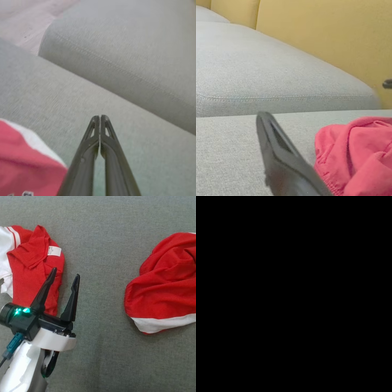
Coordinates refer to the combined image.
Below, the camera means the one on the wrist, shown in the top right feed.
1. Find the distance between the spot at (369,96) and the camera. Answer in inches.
32.3 in
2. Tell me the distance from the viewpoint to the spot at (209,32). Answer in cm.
107.4 cm
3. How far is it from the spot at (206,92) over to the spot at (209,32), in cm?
59.2 cm
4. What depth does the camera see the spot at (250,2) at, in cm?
165.8 cm
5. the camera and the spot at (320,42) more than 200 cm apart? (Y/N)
N
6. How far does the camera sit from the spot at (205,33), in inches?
41.8 in
